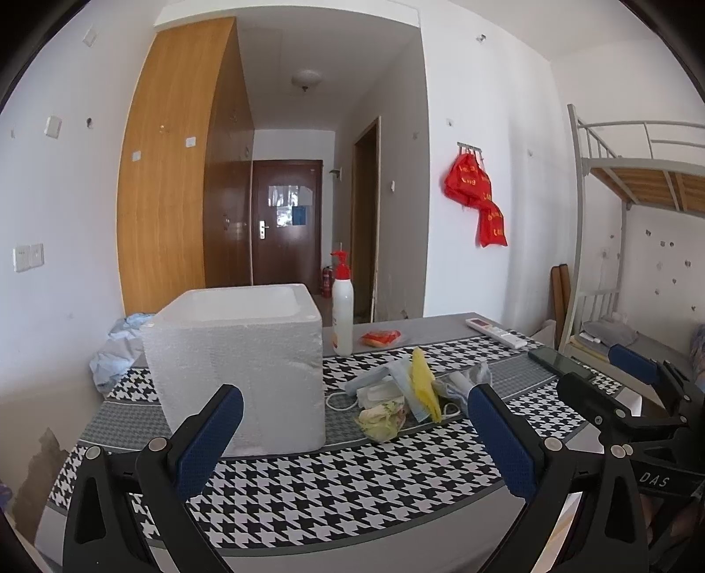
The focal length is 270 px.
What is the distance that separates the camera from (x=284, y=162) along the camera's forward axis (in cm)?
344.4

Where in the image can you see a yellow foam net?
(422, 383)

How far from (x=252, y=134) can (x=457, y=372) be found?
12.715 ft

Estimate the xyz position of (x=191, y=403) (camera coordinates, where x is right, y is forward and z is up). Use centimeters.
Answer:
(-16.1, 22.0, -9.5)

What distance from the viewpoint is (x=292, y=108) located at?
2607 millimetres

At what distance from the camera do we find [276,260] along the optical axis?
3.80 m

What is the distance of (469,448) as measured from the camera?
274 millimetres

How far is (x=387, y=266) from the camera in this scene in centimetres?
211.7

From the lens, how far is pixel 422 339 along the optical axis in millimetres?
608

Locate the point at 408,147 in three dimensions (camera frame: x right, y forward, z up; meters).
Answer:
(0.366, 1.585, 1.079)

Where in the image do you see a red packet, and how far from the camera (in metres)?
[382,337], 0.563 metres

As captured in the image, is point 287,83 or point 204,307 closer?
point 204,307

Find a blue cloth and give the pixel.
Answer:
(118, 349)

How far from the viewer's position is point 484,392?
0.10m

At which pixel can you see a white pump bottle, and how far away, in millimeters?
(343,317), 500 millimeters

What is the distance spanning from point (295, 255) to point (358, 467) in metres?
3.82

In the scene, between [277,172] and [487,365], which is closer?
[487,365]

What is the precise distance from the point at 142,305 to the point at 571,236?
3425 mm

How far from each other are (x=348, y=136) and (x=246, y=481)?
351.8 centimetres

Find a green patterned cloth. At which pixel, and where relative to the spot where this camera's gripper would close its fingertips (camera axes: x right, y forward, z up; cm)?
[384,419], offset (3.4, 16.2, -9.5)

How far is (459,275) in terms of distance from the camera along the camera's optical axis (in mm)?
1628

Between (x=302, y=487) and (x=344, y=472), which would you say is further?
(x=344, y=472)

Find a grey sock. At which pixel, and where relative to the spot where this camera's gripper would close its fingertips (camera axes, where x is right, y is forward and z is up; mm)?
(468, 378), offset (192, 290, -87)
